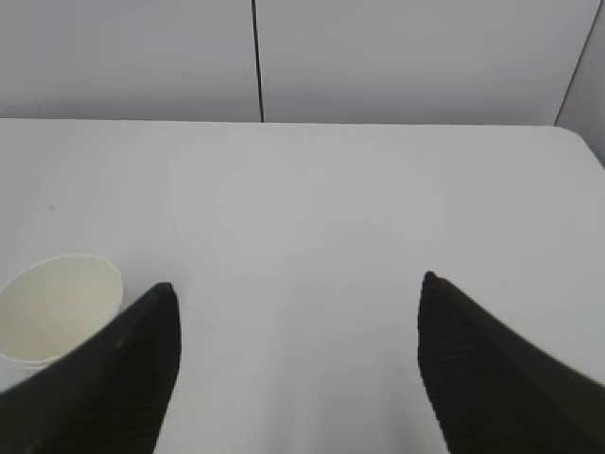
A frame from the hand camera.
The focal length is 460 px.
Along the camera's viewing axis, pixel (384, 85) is twenty-three inches out.
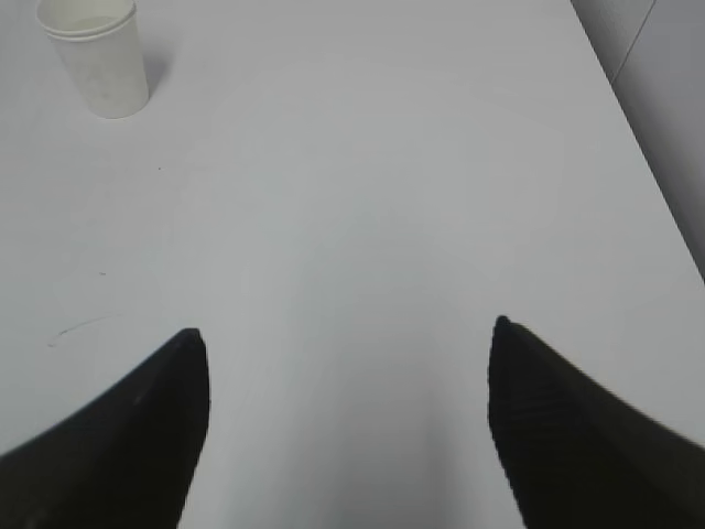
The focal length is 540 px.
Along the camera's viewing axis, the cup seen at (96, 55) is sixteen inches out.
